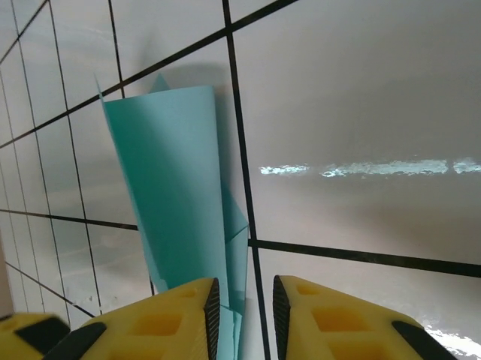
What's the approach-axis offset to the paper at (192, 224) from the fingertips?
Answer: Looks like 0.063 m.
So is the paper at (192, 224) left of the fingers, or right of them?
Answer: Left.
